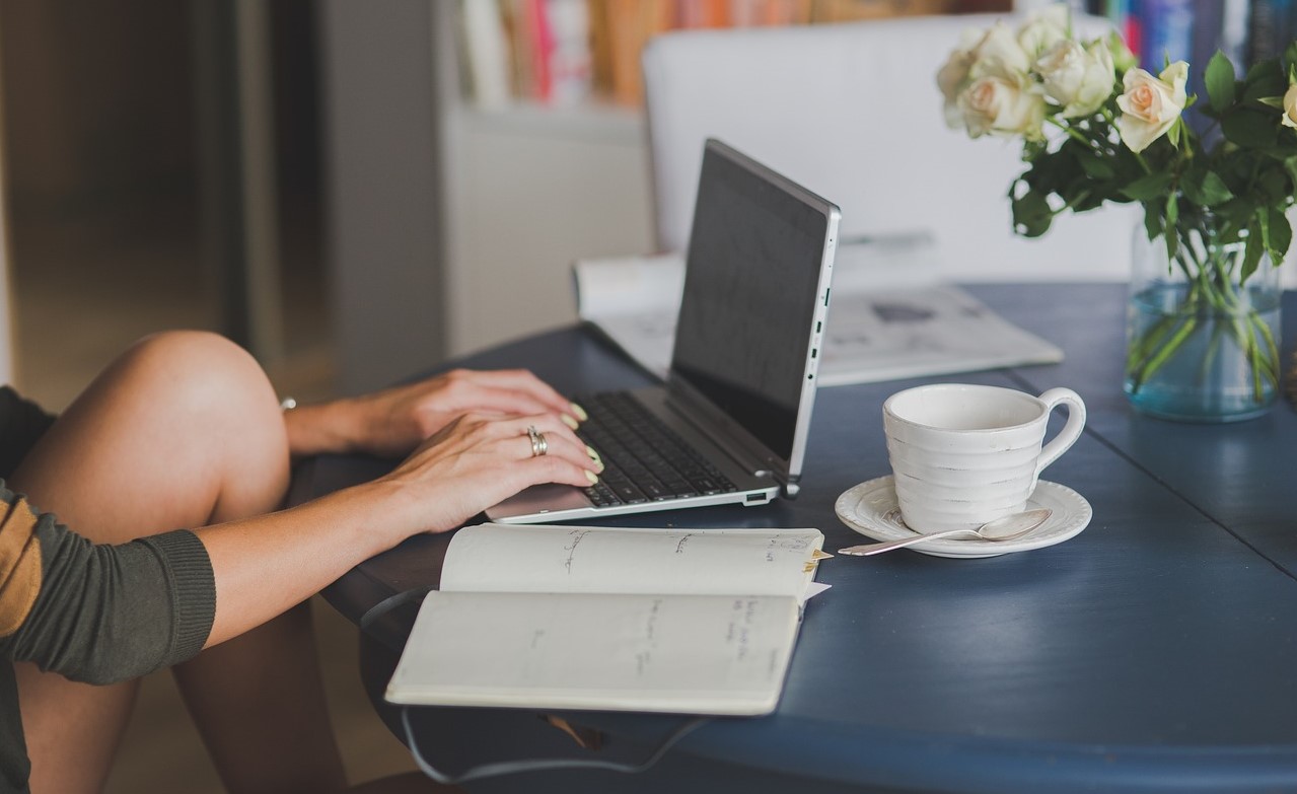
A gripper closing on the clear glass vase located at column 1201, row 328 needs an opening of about 10 cm.
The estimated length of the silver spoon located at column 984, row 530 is 12 cm.
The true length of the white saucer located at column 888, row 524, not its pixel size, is 15 cm.
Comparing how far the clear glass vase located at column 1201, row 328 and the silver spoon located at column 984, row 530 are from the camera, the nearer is the silver spoon.
